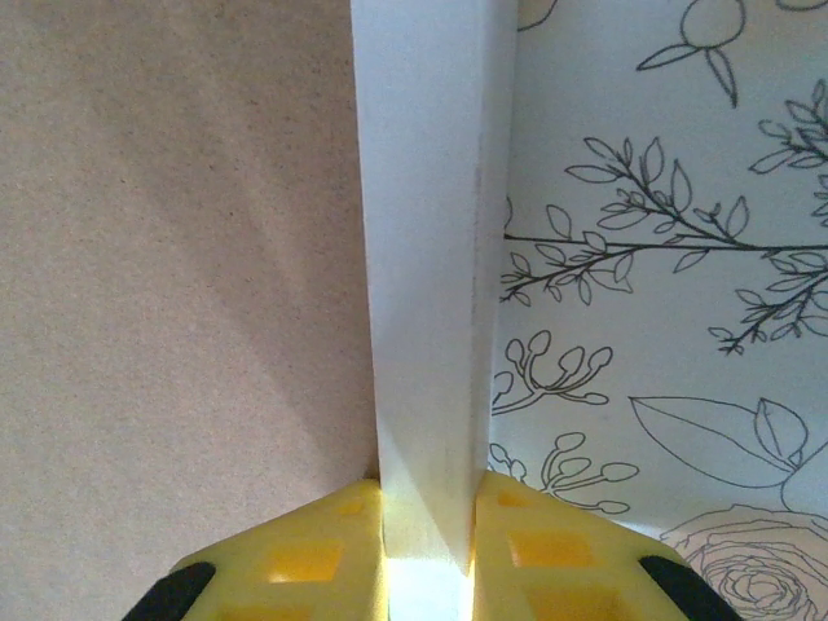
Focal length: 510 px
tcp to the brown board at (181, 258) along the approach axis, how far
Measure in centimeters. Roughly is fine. 2 centimeters
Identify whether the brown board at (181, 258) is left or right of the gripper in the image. left
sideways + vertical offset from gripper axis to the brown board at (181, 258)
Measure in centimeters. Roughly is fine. left by 5 centimeters, up by 4 centimeters
